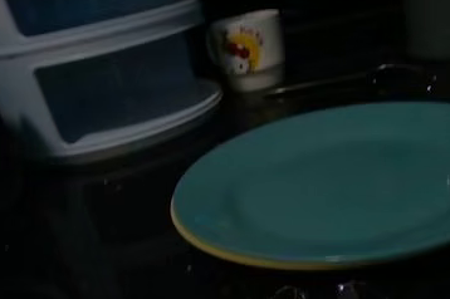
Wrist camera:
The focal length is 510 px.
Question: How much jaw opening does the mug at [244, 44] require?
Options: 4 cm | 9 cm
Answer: 9 cm

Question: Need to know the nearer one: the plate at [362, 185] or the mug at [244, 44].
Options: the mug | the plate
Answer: the plate

